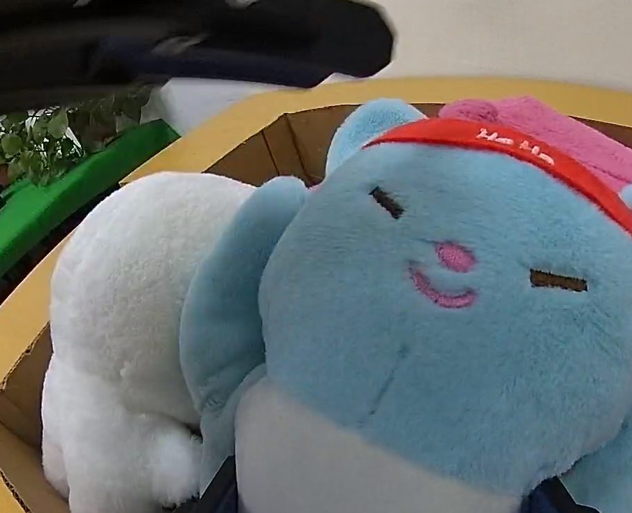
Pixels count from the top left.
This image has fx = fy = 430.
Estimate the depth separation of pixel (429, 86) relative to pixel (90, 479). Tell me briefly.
Subtracting the depth of pixel (90, 479) from that of pixel (429, 86) gives 20.6 inches.

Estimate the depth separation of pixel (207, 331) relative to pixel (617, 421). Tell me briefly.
Subtracting the depth of pixel (617, 421) from that of pixel (207, 331) gives 2.2 inches.

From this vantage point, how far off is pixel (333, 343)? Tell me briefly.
The depth of pixel (333, 343) is 3.8 inches.

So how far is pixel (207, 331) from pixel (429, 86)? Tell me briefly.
The estimated distance from pixel (429, 86) to pixel (207, 331) is 25.7 inches.

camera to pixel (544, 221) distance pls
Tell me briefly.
Measured from the camera, pixel (544, 221) is 3.5 inches away.

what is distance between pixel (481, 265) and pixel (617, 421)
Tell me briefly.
The Euclidean distance from pixel (481, 265) to pixel (617, 421) measures 2.2 inches.

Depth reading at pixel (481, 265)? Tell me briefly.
The depth of pixel (481, 265) is 3.5 inches.

